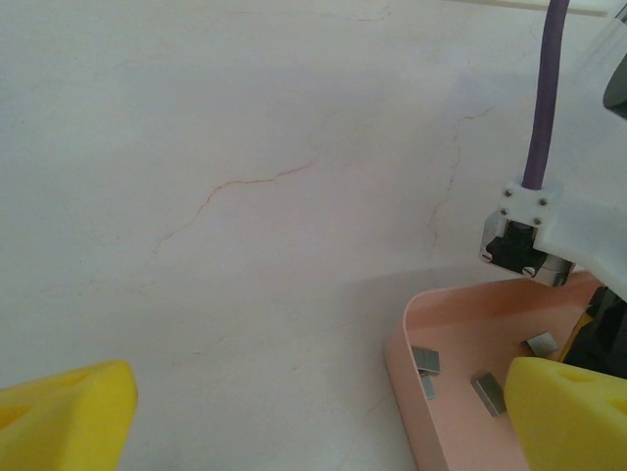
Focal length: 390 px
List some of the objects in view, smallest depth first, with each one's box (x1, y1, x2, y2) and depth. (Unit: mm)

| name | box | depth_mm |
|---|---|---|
| small metal block | [420, 375, 437, 400] | 210 |
| small metal block | [411, 346, 441, 376] | 218 |
| small metal block | [471, 373, 506, 417] | 218 |
| pink plastic bin | [385, 272, 600, 471] | 244 |

